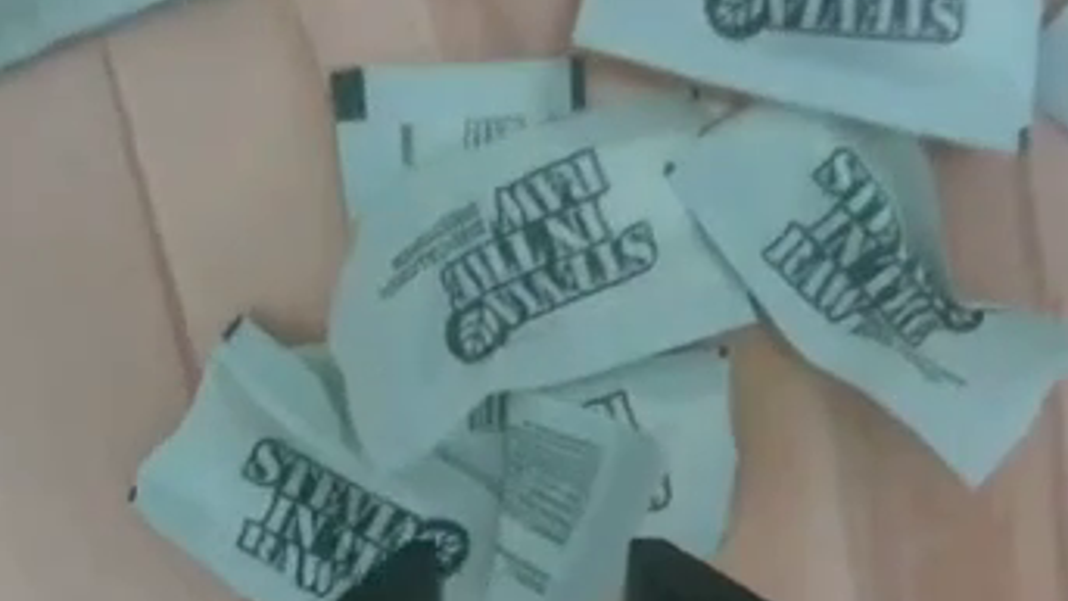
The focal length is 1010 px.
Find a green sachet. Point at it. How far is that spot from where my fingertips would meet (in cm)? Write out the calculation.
Where the fingertips would meet: at (537, 577), depth ≈ 10.9 cm
Green sachet: at (814, 197), depth ≈ 14.0 cm
Ahead = object depth - fingertip depth = 14.0 - 10.9 = 3.1 cm
Right of the fingertips ≈ 4.1 cm
Down from the fingertips ≈ -4.7 cm
Total distance = √(ahead² + right² + down²) = √(3.1² + 4.1² + (-4.7)²) = 7.0 cm
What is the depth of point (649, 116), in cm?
13.9
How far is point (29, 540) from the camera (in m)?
0.15
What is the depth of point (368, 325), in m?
0.14
